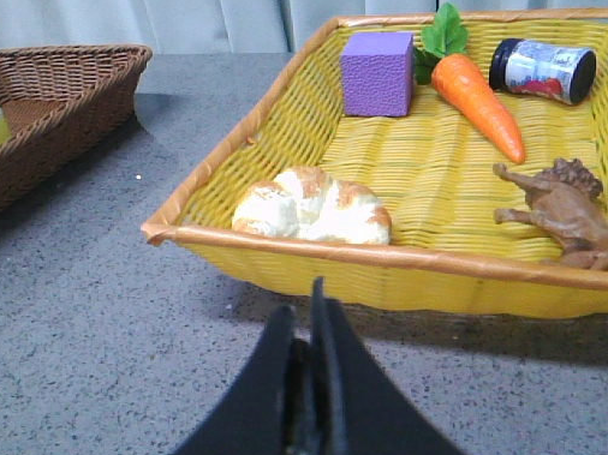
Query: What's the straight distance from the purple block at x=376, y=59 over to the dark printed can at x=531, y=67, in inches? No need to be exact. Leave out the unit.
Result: 5
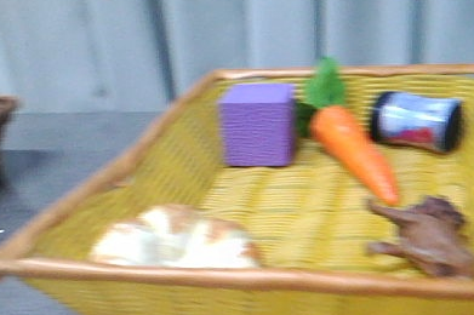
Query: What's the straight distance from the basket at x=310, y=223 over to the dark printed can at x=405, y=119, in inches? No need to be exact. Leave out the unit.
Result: 6
